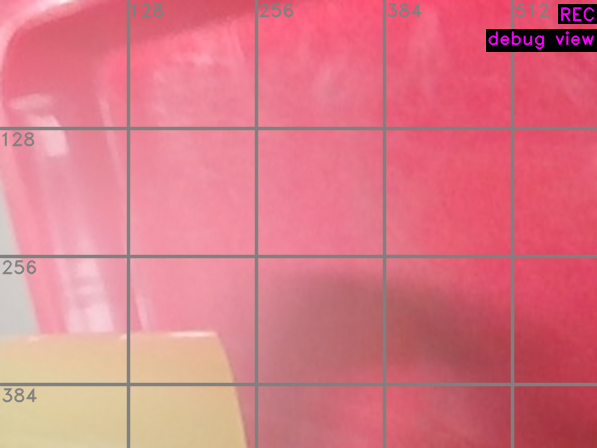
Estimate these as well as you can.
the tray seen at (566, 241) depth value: 0.181m
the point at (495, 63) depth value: 0.182m
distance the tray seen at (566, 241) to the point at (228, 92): 0.095m
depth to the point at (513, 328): 0.194m
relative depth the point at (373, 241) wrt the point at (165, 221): -0.049m
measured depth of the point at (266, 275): 0.240m
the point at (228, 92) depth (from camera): 0.231m
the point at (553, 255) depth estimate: 0.184m
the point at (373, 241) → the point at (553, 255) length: 0.044m
